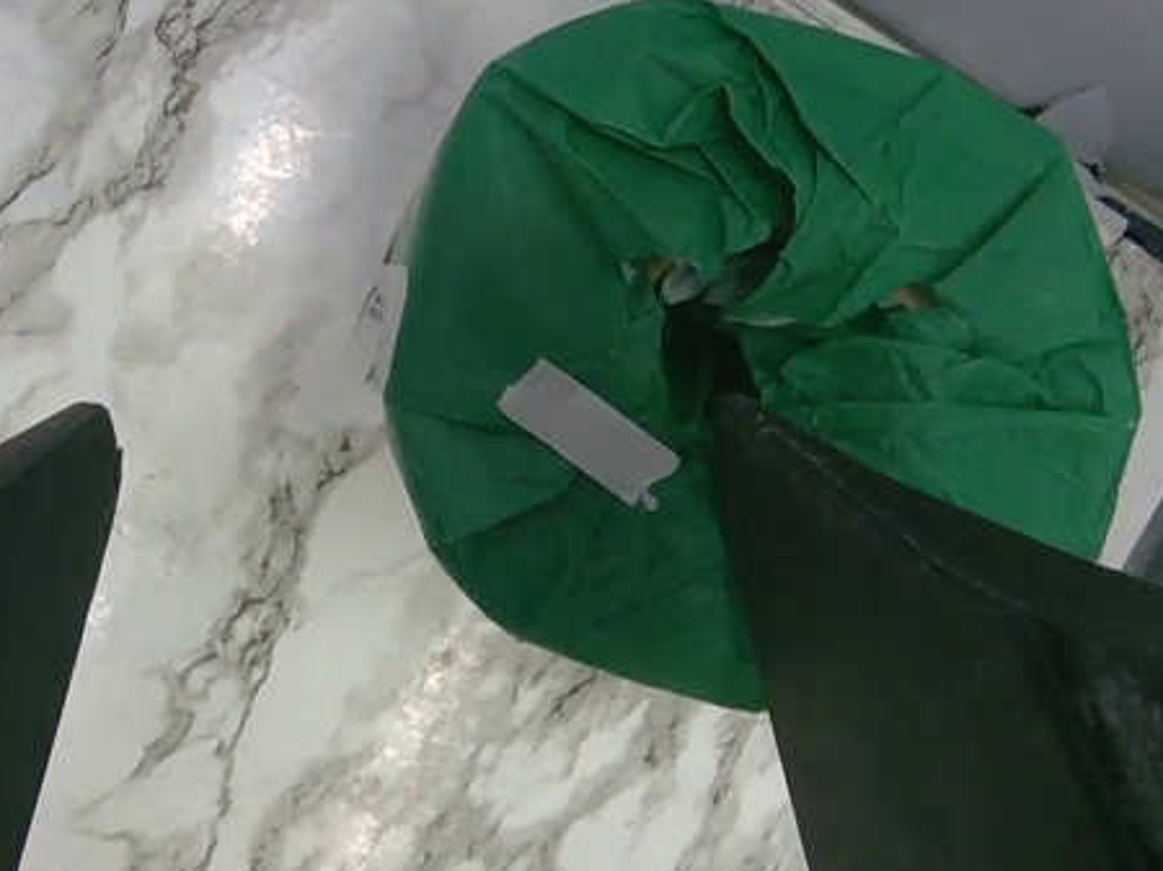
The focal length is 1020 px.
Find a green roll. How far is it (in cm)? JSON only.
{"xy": [688, 197], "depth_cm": 13.8}
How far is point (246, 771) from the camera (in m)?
0.256
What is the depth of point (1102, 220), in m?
0.276
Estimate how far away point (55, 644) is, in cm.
12.5
